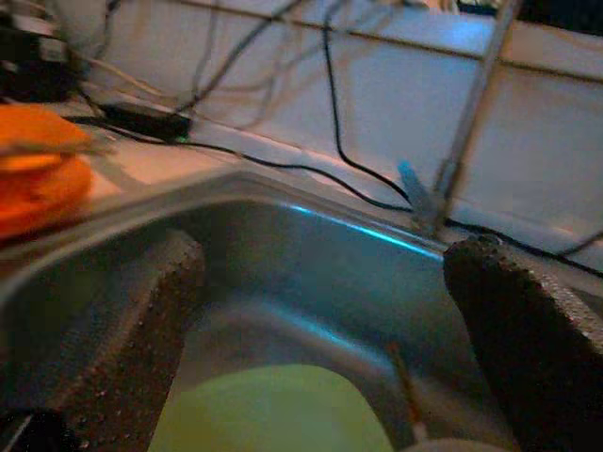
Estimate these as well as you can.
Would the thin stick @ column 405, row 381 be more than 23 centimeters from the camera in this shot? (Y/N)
Y.
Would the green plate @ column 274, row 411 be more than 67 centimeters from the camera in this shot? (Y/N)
N.
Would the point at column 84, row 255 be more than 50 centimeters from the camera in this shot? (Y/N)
N.
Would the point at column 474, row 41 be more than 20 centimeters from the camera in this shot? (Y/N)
Y.
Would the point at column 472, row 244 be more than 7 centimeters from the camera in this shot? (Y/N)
Y.
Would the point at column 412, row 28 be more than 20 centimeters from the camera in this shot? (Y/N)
Y.
